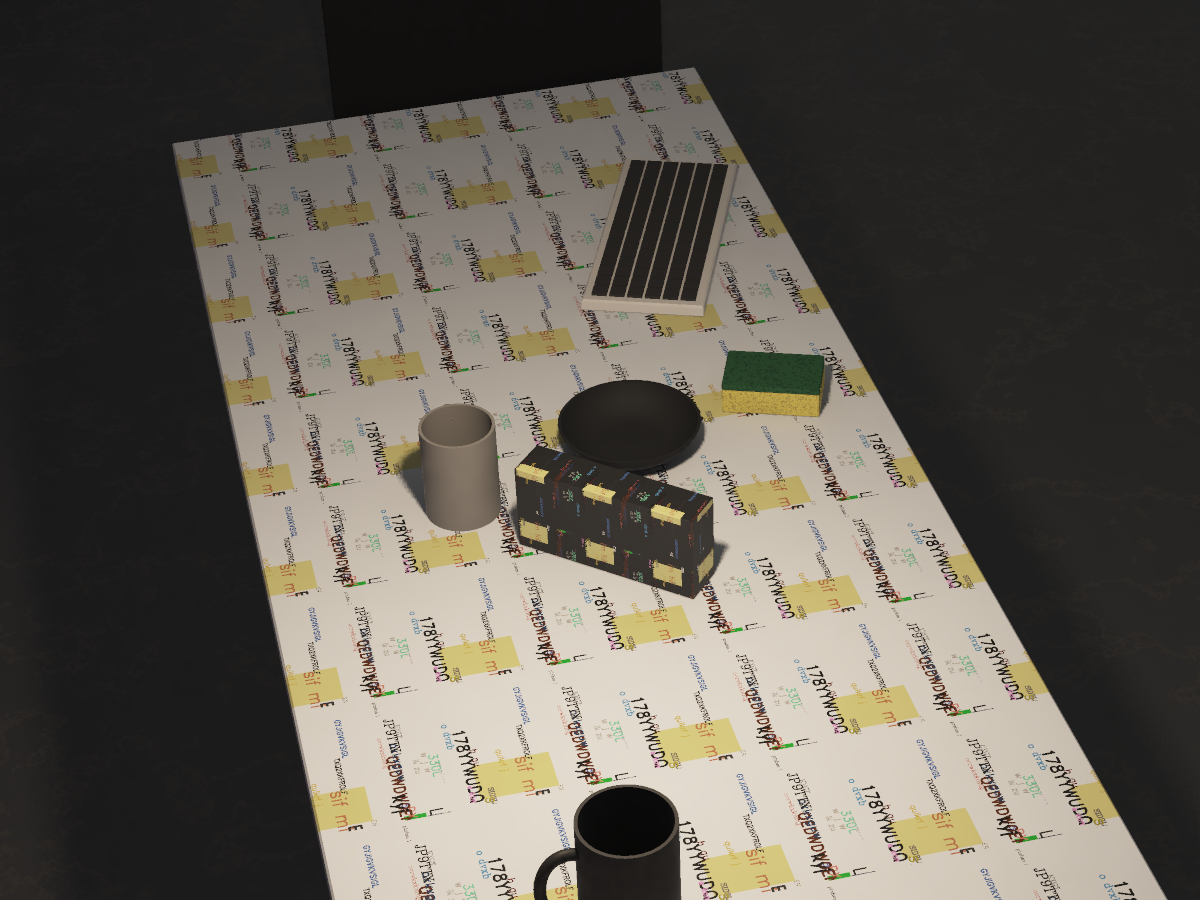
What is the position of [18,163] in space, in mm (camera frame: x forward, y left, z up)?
(4597, 1012, 499)

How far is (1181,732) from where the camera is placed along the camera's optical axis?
3317mm

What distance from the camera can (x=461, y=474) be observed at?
2458 millimetres

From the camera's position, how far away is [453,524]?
2.493 m

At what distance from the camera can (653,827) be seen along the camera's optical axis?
6.780 feet

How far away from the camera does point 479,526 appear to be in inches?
98.37

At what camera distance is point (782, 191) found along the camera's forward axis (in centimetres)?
442.3

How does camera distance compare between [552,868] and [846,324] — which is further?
[846,324]

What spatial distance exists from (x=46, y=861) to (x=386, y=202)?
0.917 meters

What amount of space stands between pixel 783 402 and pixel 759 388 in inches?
1.12

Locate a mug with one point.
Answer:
(460,467)

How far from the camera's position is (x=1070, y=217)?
4322 millimetres

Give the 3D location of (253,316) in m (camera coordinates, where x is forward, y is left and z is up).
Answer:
(2.812, 0.369, 0.142)

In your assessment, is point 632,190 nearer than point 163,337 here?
Yes

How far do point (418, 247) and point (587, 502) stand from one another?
0.609 meters

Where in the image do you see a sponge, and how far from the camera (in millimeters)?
(773, 383), 2617 millimeters

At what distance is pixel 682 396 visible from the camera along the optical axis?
8.562 feet

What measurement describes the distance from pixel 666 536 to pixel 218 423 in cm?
169.1

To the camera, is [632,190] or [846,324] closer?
[632,190]
